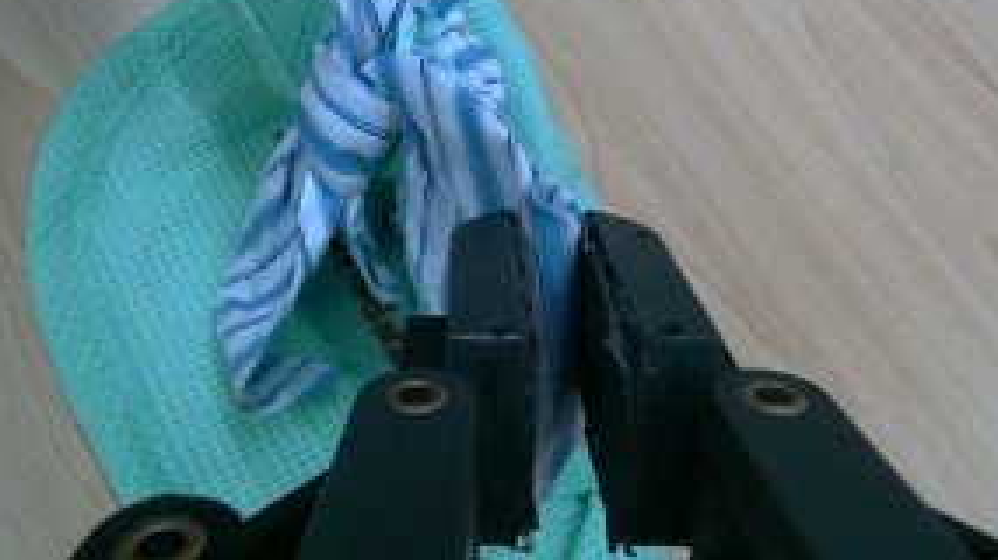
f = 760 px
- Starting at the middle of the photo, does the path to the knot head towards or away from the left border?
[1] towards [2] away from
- 1
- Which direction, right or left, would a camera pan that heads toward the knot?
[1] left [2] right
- 1
